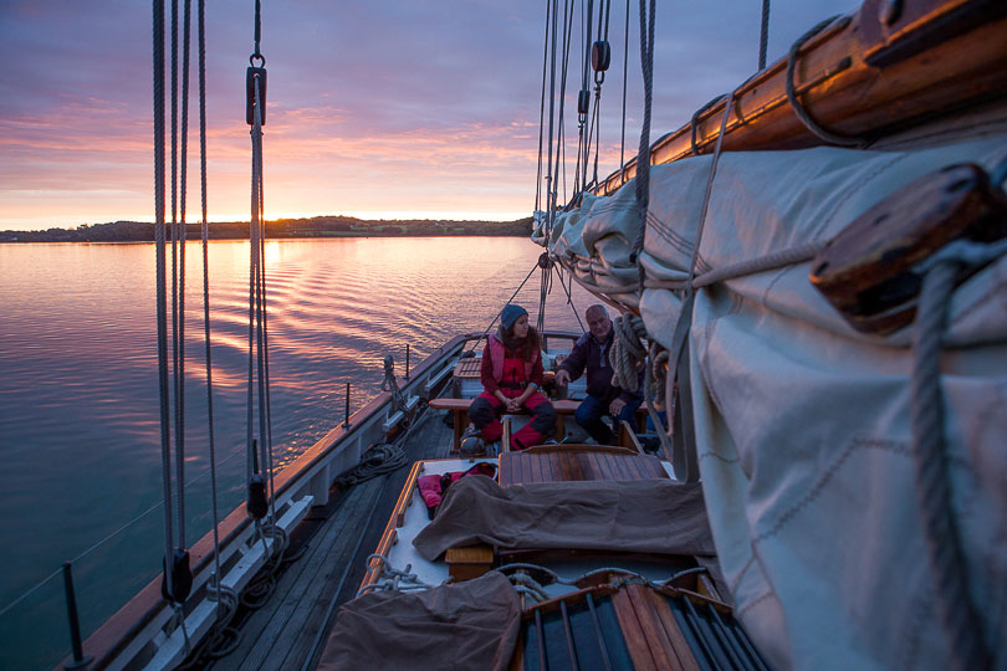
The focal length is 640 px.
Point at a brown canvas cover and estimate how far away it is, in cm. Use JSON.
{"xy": [572, 516], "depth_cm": 286.8}
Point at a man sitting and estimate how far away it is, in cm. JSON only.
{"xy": [598, 379], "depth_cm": 453.0}
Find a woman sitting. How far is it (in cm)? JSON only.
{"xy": [512, 382], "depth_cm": 468.5}
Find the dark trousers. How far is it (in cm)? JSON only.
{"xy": [527, 433], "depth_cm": 438.6}
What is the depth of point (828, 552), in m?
1.279
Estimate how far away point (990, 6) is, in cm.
125.8
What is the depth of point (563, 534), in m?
2.789
